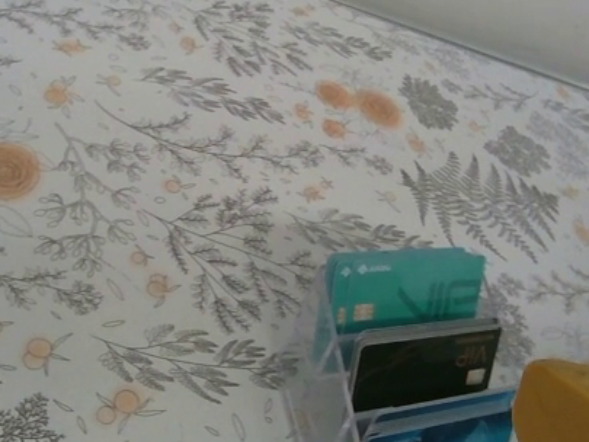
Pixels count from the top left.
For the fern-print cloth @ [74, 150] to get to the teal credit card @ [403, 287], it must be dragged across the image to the right.
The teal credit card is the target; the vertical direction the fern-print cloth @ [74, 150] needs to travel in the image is down.
